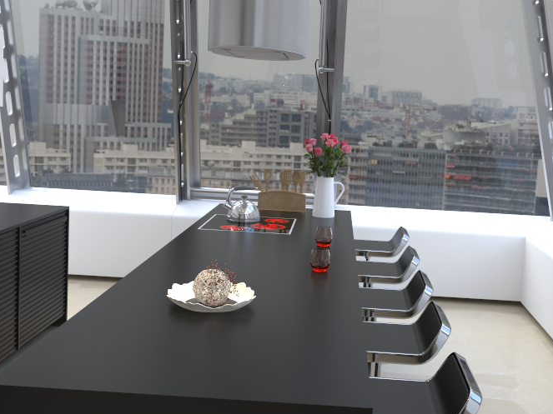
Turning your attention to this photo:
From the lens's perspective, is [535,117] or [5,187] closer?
[535,117]

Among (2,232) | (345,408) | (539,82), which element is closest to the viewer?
(345,408)

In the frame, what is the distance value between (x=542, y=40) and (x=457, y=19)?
0.73m

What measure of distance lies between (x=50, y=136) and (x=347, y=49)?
283cm

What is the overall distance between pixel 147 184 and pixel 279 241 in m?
3.05

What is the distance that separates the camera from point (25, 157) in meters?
6.97

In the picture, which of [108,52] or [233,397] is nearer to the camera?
[233,397]

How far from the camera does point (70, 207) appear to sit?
21.7 feet

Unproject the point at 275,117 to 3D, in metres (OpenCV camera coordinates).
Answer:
(-0.01, -0.80, 6.60)

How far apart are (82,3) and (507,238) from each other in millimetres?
4154

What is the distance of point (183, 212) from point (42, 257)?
1.87 m

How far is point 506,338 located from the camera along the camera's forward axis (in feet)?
17.8

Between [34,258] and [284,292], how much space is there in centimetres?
225

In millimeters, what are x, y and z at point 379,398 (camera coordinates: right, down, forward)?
(316, 585, 2261)

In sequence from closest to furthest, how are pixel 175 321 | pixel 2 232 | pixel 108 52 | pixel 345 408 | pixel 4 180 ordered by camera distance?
pixel 345 408, pixel 175 321, pixel 2 232, pixel 108 52, pixel 4 180

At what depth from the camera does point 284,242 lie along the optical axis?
13.7 ft

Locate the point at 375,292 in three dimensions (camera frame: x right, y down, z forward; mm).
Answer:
(482, 417, 3581)

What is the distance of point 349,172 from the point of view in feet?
22.1

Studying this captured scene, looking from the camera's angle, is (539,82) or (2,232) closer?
(2,232)

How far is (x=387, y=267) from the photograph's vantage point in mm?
4169

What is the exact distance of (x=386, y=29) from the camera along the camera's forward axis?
6.19 m

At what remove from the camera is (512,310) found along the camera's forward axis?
6233 mm

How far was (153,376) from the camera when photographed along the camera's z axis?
6.79 ft
